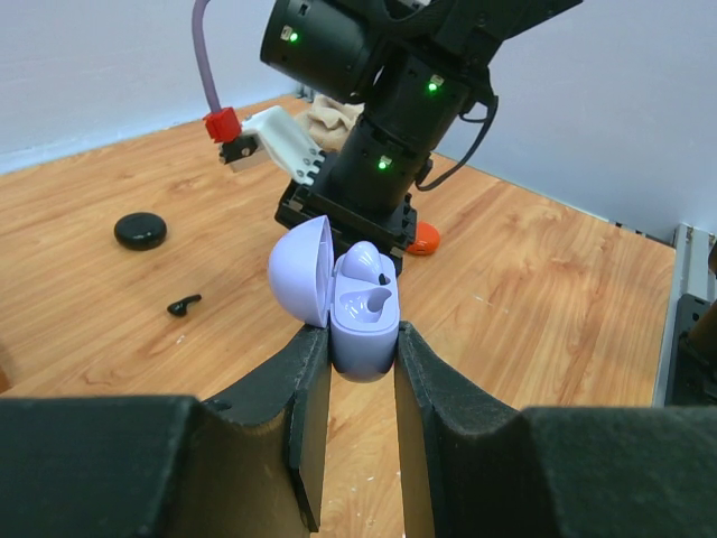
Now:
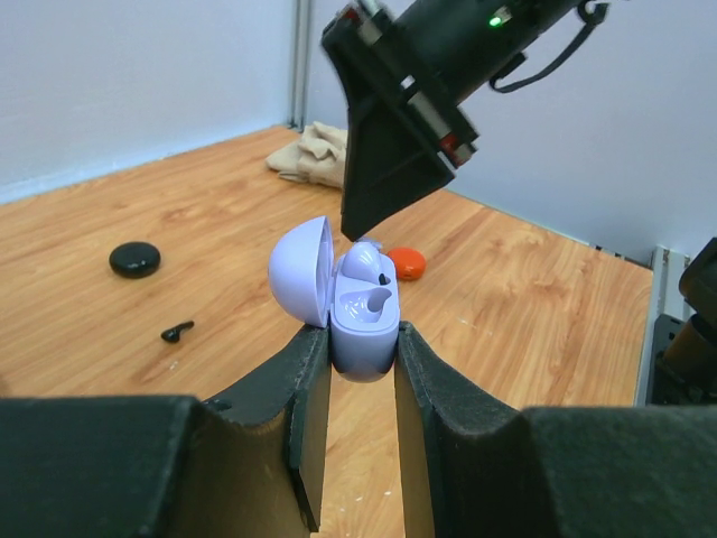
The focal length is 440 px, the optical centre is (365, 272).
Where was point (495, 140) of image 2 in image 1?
[513, 111]
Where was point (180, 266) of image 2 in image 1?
[188, 237]
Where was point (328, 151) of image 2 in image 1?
[340, 121]
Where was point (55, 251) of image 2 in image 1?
[59, 221]
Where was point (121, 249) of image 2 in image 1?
[126, 220]
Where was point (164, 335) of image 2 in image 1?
[170, 309]
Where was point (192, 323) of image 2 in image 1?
[199, 296]
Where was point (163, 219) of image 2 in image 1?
[169, 189]
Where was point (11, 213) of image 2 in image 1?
[14, 182]
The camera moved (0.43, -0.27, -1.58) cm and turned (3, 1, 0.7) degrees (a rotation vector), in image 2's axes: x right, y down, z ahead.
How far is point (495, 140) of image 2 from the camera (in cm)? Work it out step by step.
In image 1: (513, 111)
Lens distortion: small
Corrected for the turn = (513, 111) rotated by (-3, -1, -0.7) degrees = (500, 136)
Parallax in x = 500 − 495 = 5 px, too small to triangulate
Depth by eye ≈ 75.1 cm
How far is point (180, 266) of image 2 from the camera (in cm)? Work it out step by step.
In image 1: (188, 237)
Lens distortion: small
Corrected for the turn = (188, 237) rotated by (-3, -1, -0.7) degrees = (179, 262)
Parallax in y = 262 − 266 = -4 px, too small to triangulate
Depth by eye ≈ 48.0 cm
